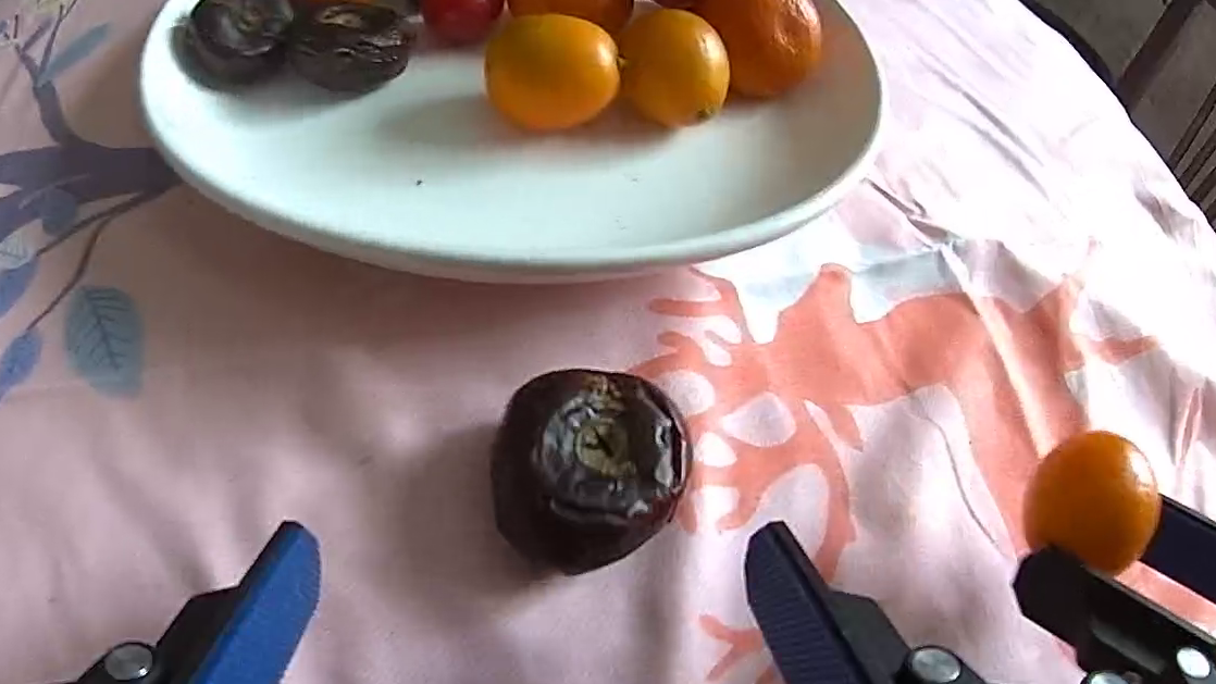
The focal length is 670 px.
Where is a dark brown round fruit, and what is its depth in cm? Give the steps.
Location: (593, 458)
Edges: (591, 370), (591, 569)
Size in the image = 569 - 370 = 199 px
True size ≈ 4.0 cm
Distance = focal length × true size / size in the image = 670 × 4.0 / 199 = 13.5 cm
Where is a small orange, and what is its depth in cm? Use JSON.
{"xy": [550, 70], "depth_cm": 17.8}
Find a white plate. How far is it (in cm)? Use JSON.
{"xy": [411, 173], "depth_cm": 18.9}
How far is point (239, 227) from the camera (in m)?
0.185
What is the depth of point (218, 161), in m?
0.165
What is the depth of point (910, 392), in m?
0.166
